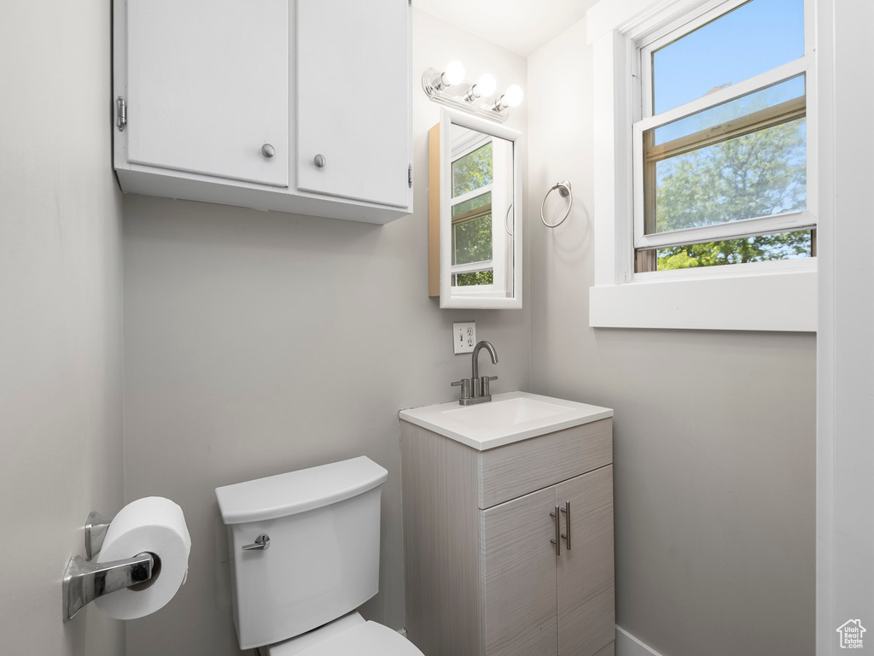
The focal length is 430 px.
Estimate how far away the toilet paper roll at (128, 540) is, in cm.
47.2
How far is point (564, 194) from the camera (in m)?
1.689
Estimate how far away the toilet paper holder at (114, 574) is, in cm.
43.4
